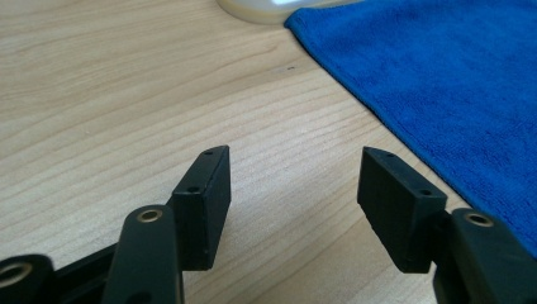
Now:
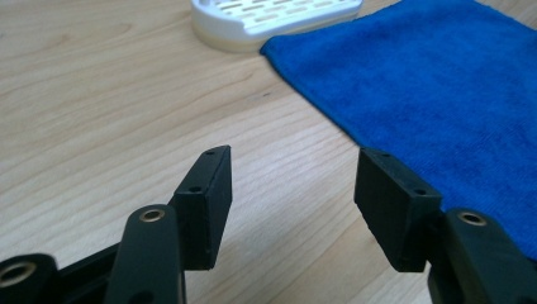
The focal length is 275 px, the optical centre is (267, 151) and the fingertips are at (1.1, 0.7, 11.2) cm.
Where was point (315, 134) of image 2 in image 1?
[341, 111]
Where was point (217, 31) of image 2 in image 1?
out of view
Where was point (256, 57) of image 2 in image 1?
[280, 30]
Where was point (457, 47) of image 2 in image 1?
[489, 32]
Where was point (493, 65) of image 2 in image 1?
[525, 52]
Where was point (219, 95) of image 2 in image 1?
[243, 65]
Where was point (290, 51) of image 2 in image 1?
[316, 25]
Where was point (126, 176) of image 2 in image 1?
[147, 141]
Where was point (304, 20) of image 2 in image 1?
out of view
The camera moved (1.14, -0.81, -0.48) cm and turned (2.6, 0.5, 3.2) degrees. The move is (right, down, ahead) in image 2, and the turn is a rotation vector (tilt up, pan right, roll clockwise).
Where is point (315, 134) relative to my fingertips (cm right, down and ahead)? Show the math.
Match in image 1: (341, 111)
Lens distortion: small
Without the rotation = (341, 111) rotated by (-2.6, -0.5, -3.2) degrees = (336, 120)
Parallax in x = 336 - 315 = 21 px
Pixels from centre = 336 - 267 = 69 px
Depth = (focal length × move right - pixels from centre × move ahead) / parallax = (275 × 1.14 - 69 × (-0.48)) / 21 = (313.5 - (-33.12)) / 21 = 346.62 / 21 = 16.5 cm
Right of the camera = (x - centre x) × depth / focal length = (315 - 267) × 16.5 / 275 = 2.9 cm
Down from the camera = (y - centre y) × depth / focal length = (134 - 151) × 16.5 / 275 = -1.0 cm
Offset = (right, down, depth) - fingertips = (2.9, -1.0, 16.5) - (1.1, 0.7, 11.2) = (1.8, -1.7, 5.3) cm
Would closing now pinch that exact spot? no
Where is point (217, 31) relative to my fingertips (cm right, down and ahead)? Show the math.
Match in image 1: out of view, so can't triangulate
Depth by eye ≈ 19.0 cm
Right of the camera = (x - centre x) × depth / focal length = (217 - 267) × 19.0 / 275 = -3.5 cm
Down from the camera = (y - centre y) × depth / focal length = (31 - 151) × 19.0 / 275 = -8.3 cm
Offset = (right, down, depth) - fingertips = (-3.5, -8.3, 19.0) - (1.1, 0.7, 11.2) = (-4.6, -9.0, 7.8) cm
Would closing now pinch that exact spot? no
